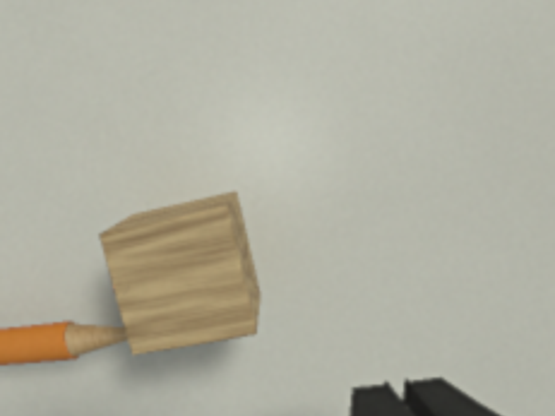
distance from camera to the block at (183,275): 10cm
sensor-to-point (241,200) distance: 13cm
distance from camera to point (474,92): 13cm
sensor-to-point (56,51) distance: 12cm
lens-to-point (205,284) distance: 10cm
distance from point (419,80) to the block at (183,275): 7cm
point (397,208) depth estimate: 13cm
